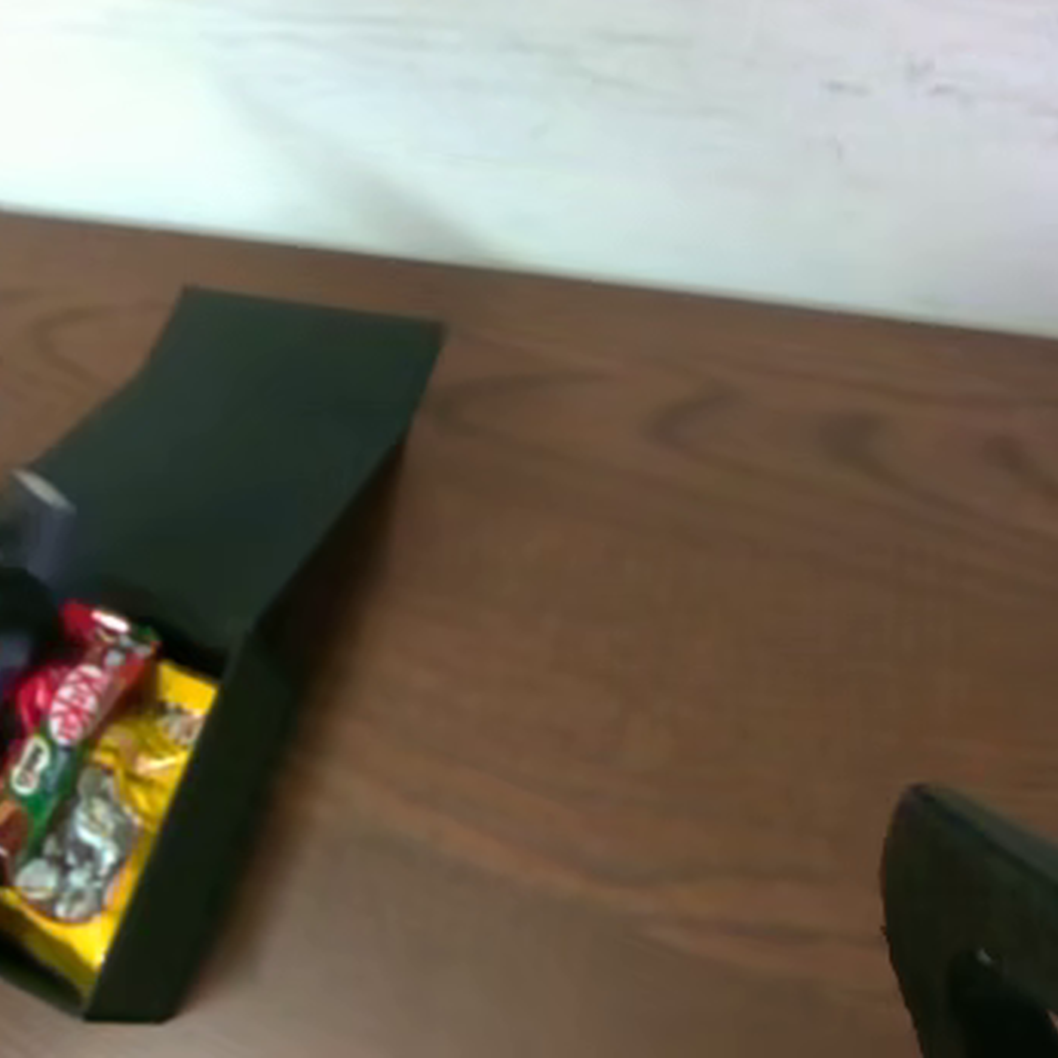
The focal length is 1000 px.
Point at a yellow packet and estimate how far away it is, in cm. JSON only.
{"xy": [59, 909], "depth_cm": 46.6}
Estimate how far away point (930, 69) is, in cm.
44.1
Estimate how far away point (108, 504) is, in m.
0.554
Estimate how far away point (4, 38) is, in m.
0.653
